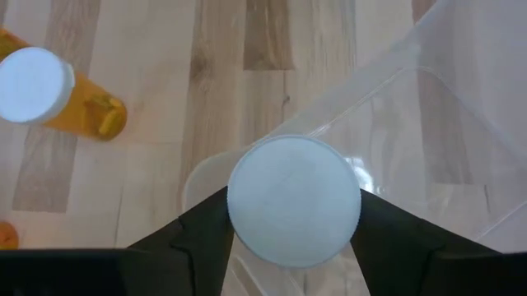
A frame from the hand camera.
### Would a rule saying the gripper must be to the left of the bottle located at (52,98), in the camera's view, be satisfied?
no

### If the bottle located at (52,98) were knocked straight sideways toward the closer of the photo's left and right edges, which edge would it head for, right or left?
left

